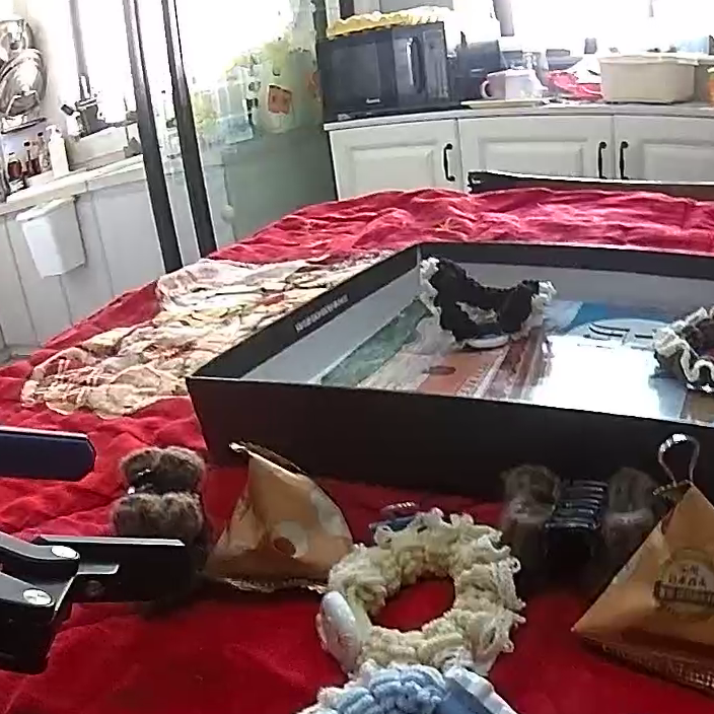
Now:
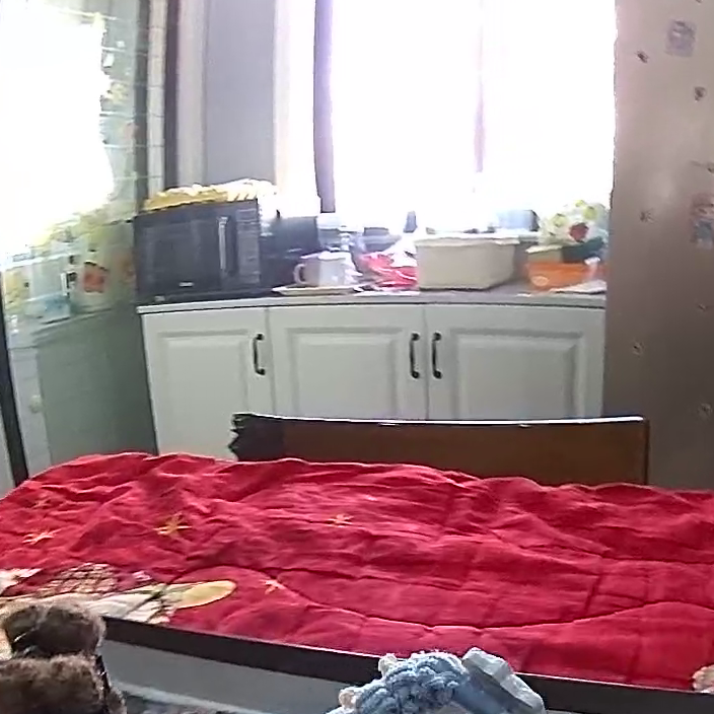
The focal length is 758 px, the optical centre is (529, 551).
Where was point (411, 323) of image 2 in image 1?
[598, 132]
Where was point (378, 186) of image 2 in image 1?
[556, 12]
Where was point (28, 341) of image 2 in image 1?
[215, 160]
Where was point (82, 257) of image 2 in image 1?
[265, 81]
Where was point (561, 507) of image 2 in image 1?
out of view
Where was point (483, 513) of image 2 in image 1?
[713, 221]
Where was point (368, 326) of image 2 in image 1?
[556, 135]
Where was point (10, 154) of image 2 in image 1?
out of view
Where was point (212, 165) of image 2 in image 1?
out of view
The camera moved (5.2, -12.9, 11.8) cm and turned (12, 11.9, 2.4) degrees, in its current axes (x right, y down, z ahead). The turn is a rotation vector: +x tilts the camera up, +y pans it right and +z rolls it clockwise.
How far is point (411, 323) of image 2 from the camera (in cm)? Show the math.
Match in image 1: (598, 132)
Lens distortion: too large to triangulate
Depth ≈ 177.1 cm
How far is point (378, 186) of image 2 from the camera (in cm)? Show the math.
Match in image 1: (556, 12)
Lens distortion: too large to triangulate
Depth ≈ 210.7 cm
